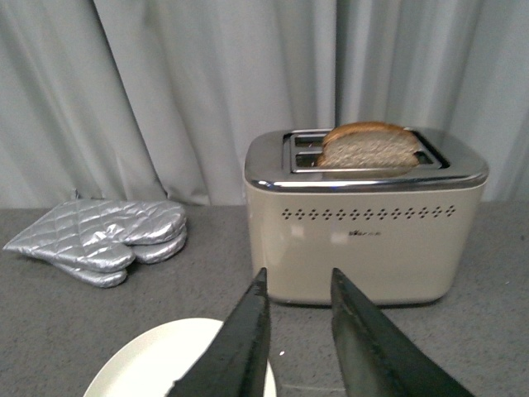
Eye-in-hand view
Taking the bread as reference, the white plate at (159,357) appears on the left side in the photo.
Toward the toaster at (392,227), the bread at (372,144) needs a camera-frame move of 2.0 cm to the right, 8.3 cm down and 0.0 cm forward.
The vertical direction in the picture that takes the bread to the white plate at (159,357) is down.
